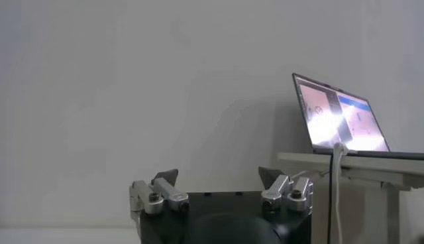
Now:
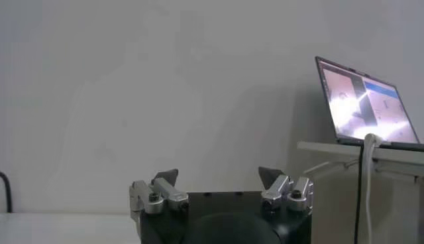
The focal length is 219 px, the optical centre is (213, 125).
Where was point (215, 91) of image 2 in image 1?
[199, 105]
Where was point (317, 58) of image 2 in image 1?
[293, 74]
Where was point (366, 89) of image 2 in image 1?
[340, 102]
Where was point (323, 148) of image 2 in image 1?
[299, 158]
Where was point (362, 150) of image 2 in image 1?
[331, 158]
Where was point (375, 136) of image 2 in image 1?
[342, 145]
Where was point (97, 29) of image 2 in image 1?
[85, 48]
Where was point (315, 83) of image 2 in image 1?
[292, 98]
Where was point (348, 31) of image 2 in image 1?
[322, 50]
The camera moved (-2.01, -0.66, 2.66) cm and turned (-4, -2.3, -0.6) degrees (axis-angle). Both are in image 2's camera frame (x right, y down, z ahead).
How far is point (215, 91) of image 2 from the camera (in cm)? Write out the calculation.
Match in image 1: (199, 105)
Lens distortion: small
With the camera's turn undone = (199, 105) rotated by (4, 2.3, 0.6) degrees = (208, 89)
Shift in x = 208 − 215 = -7 px, too small to triangulate
Depth ≈ 58.3 cm
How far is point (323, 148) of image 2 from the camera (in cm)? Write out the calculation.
Match in image 1: (299, 158)
Lens distortion: small
With the camera's turn undone = (299, 158) rotated by (4, 2.3, 0.6) degrees = (308, 144)
Shift in x = 308 − 323 = -15 px
Pixels from centre = 308 − 213 = 95 px
Depth = (focal length × move right − pixels from centre × move ahead) / shift = (219 × (-2.01) − 95 × 2.66) / (-15) = (-440.19 − 252.7) / (-15) = -692.89 / (-15) = 46.2 cm
